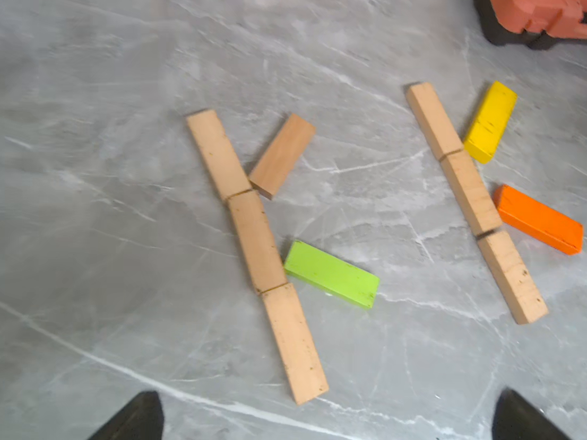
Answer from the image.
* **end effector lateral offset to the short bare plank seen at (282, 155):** 0.037 m to the left.
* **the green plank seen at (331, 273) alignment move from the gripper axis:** 0.005 m to the right, 0.080 m down.
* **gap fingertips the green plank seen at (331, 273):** 0.186 m.
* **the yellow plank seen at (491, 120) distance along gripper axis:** 0.308 m.
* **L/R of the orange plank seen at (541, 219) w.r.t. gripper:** Right.
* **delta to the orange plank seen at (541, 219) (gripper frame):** 0.207 m to the right, 0.073 m down, 0.240 m forward.
